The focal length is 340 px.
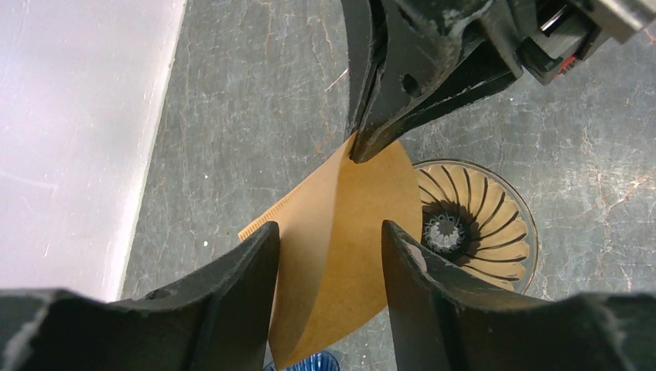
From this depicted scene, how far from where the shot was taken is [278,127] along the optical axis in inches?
17.92

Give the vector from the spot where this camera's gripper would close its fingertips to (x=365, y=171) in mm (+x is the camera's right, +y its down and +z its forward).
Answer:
(18, -26, 19)

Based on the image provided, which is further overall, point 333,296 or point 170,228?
point 170,228

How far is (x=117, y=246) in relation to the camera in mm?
540

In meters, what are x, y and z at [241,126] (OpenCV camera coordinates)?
(-0.131, -0.086, 0.480)

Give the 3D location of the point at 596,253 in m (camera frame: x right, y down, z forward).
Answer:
(0.244, 0.062, 0.308)

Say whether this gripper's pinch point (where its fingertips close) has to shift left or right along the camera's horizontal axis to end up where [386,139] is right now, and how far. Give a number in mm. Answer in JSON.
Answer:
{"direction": "right", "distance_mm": 26}

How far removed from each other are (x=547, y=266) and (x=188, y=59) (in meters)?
0.56

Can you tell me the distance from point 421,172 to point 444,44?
0.21m

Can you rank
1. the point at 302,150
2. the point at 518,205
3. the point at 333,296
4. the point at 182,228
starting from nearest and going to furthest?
the point at 333,296, the point at 518,205, the point at 302,150, the point at 182,228

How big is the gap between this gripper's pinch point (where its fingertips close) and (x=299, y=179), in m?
0.29

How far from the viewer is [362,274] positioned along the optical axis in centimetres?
13.9

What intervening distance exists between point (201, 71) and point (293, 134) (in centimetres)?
20.4

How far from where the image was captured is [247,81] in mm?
484

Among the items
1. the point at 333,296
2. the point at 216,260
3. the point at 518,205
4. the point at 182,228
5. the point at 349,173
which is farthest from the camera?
the point at 182,228

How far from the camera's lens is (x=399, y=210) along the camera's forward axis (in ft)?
0.55

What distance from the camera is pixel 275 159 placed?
45.2 centimetres

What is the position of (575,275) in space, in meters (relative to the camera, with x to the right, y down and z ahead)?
(0.228, 0.084, 0.312)

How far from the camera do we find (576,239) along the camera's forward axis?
0.32 metres

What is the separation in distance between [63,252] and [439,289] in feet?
1.92

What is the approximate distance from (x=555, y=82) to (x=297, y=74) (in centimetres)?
30.1

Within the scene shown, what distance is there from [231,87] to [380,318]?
1.237 feet

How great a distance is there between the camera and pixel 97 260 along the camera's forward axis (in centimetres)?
52.4

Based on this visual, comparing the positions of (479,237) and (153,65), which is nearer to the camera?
(479,237)

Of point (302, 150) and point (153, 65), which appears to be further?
point (153, 65)

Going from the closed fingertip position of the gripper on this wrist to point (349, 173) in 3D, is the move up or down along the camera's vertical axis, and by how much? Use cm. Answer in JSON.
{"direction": "up", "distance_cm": 2.5}

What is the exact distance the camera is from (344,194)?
0.509 feet
